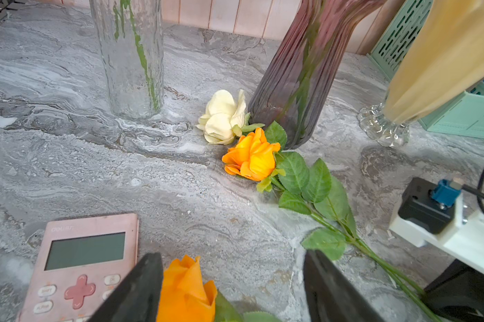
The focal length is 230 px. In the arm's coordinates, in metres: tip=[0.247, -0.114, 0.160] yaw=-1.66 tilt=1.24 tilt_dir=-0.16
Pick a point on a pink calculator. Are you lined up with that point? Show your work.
Pink calculator: pixel (86, 257)
Where the gripper would land, going straight down: (204, 303)
Gap right in the picture ≈ -0.100 m
Gap up in the picture ≈ 0.034 m
Picture right, in the arm's axes = (cos(yaw), sin(yaw)) = (cos(-1.66), sin(-1.66)) = (-0.089, -0.996)
Picture up, in the arm's axes = (-sin(yaw), cos(yaw)) = (0.996, -0.089)
Move = gap right · picture right + gap up · picture up = -0.100 · (-0.089, -0.996) + 0.034 · (0.996, -0.089) = (0.043, 0.097) m
Goal = tip + move = (0.247, -0.114) + (0.043, 0.097) = (0.290, -0.017) m
Distance to move = √(0.043² + 0.097²) = 0.106 m
Lined up (within 0.02 m)? 0.106 ≥ 0.02, so no
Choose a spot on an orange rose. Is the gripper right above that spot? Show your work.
Orange rose: pixel (249, 159)
Where the gripper would land, going straight down: (204, 303)
Gap right in the picture ≈ 0.041 m
Gap up in the picture ≈ 0.131 m
Picture right, in the arm's axes = (cos(yaw), sin(yaw)) = (cos(-1.66), sin(-1.66)) = (-0.089, -0.996)
Picture up, in the arm's axes = (-sin(yaw), cos(yaw)) = (0.996, -0.089)
Move = gap right · picture right + gap up · picture up = 0.041 · (-0.089, -0.996) + 0.131 · (0.996, -0.089) = (0.127, -0.052) m
Goal = tip + move = (0.247, -0.114) + (0.127, -0.052) = (0.374, -0.166) m
Distance to move = √(0.127² + (-0.052)²) = 0.137 m
Lined up (within 0.02 m)? 0.137 ≥ 0.02, so no
